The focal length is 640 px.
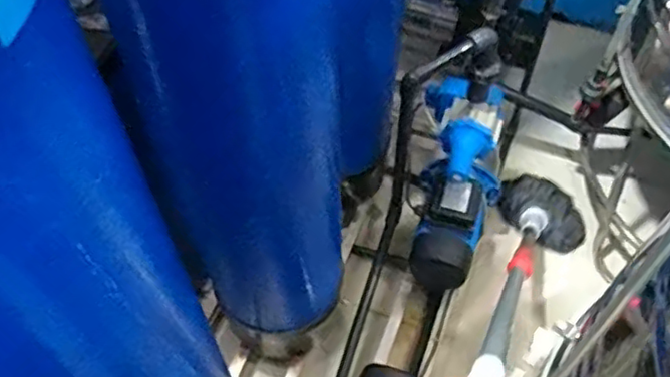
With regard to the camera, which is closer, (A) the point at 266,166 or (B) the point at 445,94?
(A) the point at 266,166

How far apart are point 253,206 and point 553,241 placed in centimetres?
84.1

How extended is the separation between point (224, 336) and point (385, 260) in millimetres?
397

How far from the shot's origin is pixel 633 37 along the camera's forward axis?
4.044ft

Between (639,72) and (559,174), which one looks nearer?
(639,72)

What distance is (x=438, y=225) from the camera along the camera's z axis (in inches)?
51.31

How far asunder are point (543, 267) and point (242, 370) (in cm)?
74.8

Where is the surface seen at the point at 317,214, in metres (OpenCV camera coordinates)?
(-0.029, 0.043, 1.074)

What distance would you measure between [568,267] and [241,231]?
34.16 inches

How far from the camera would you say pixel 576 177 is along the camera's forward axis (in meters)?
1.618

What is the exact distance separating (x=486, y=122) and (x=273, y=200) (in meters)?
0.480

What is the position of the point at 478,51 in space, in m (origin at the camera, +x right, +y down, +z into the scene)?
(0.252, -0.239, 1.119)

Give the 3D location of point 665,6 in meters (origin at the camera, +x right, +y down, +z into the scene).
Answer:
(0.606, -0.334, 1.174)

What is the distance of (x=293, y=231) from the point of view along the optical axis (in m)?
1.077

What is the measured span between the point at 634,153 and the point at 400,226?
0.507 meters

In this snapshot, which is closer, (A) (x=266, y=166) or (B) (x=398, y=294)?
(A) (x=266, y=166)

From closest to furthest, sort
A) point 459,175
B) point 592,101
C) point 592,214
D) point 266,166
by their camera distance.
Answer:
point 266,166 < point 459,175 < point 592,101 < point 592,214

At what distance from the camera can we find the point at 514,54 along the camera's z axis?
62.05 inches

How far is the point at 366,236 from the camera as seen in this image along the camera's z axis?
1.587m

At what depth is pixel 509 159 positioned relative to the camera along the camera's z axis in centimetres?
174.1

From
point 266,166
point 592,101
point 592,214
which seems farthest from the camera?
point 592,214

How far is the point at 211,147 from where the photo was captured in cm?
94.2

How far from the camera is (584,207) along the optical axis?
159.4cm
